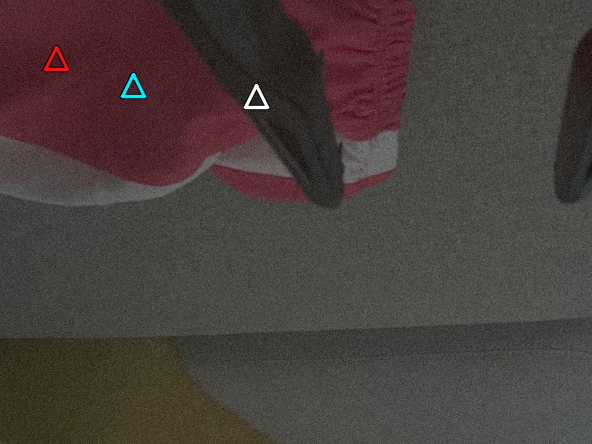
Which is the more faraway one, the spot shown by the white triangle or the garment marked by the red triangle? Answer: the garment marked by the red triangle
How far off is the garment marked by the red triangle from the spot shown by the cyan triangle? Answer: 3.4 cm
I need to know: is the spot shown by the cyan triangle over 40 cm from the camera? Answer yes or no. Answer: no
